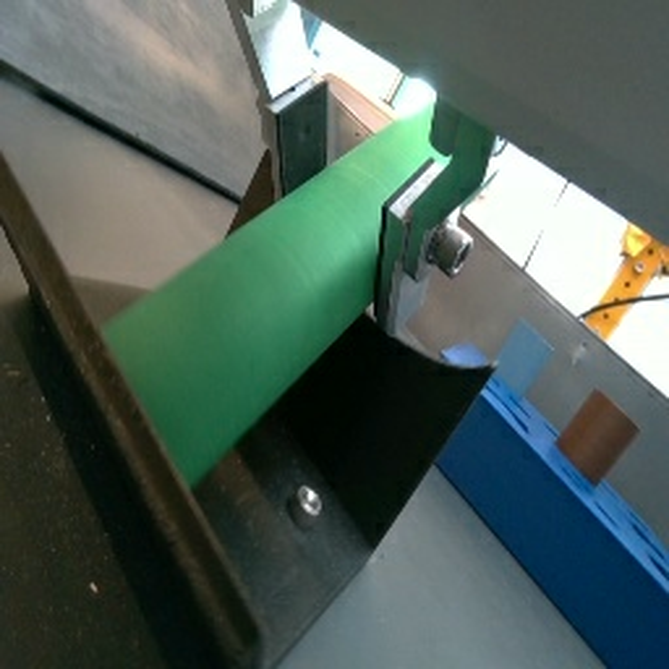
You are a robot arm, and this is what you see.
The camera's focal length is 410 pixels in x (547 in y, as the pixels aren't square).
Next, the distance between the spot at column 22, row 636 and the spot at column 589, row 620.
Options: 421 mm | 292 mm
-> 292 mm
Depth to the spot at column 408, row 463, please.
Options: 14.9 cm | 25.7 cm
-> 14.9 cm
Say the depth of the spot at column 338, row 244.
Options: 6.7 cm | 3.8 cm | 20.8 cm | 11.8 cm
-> 11.8 cm
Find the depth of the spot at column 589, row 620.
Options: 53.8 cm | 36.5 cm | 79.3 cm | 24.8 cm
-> 24.8 cm
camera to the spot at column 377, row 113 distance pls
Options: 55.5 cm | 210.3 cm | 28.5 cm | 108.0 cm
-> 108.0 cm
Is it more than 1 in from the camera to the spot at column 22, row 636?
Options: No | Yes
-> Yes
